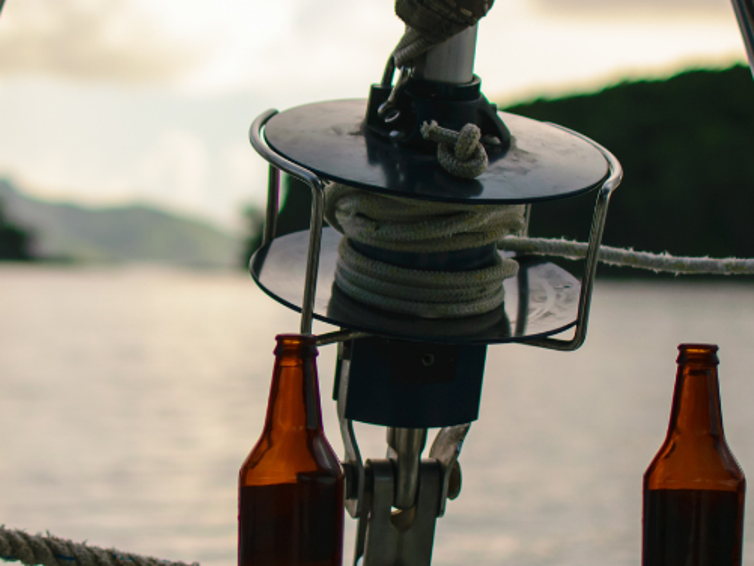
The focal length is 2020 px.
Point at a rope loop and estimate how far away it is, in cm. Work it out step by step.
Pixel: (420, 241)
Endpoints: (328, 223), (515, 270)
Span in pixels = √((515 − 328)² + (270 − 223)²) = 193 px
Real span ≈ 13.6 cm
Distance from the camera = focal length × real span ÷ span in pixels = 2020 × 13.6 ÷ 193 = 142.3 cm
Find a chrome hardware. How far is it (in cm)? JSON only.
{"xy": [395, 548], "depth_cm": 152.0}
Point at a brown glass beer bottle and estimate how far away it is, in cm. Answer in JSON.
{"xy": [292, 527], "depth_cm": 130.4}
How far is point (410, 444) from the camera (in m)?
1.488
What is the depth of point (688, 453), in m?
1.350
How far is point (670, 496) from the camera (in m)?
1.347
